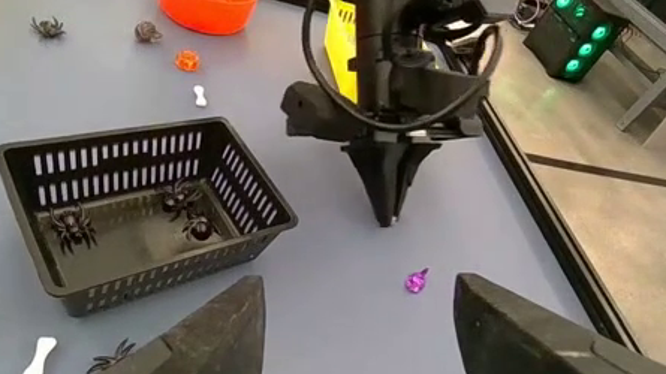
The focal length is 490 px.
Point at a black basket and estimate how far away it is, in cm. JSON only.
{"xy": [144, 207], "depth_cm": 35.6}
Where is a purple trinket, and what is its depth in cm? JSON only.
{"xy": [416, 280], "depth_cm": 39.5}
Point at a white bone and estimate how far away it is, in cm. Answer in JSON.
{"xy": [39, 356], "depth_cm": 26.3}
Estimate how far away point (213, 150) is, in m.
0.375
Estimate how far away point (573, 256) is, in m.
0.470
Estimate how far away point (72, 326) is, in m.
0.284
